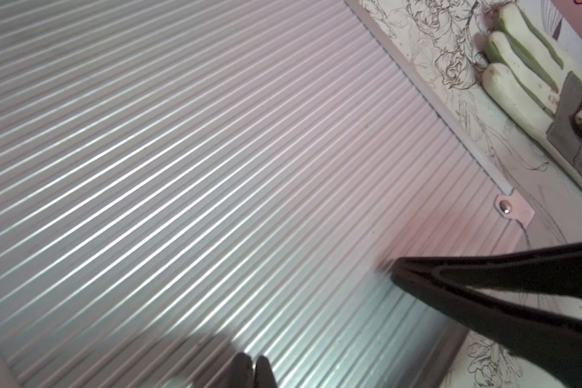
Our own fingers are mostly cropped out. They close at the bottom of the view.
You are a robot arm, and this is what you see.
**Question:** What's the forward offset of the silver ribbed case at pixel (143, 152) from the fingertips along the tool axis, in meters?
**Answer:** 0.036

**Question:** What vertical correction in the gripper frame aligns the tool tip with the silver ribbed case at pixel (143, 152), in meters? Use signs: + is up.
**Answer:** 0.051

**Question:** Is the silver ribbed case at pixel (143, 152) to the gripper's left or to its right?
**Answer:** left

